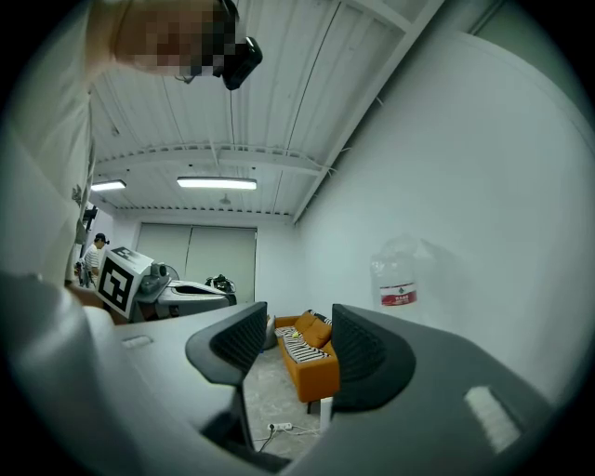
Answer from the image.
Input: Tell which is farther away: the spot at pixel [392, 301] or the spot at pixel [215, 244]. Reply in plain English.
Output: The spot at pixel [215, 244], it's more distant.
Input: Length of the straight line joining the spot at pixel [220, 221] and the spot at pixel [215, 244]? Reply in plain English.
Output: Estimated: 0.55 meters.
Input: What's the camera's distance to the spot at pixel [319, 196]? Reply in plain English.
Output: 2.27 meters or so.
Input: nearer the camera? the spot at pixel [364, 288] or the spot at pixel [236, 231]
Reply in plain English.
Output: It looks like the spot at pixel [364, 288] is nearer.
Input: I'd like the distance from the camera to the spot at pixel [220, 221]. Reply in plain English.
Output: The camera is 3.03 meters from the spot at pixel [220, 221].
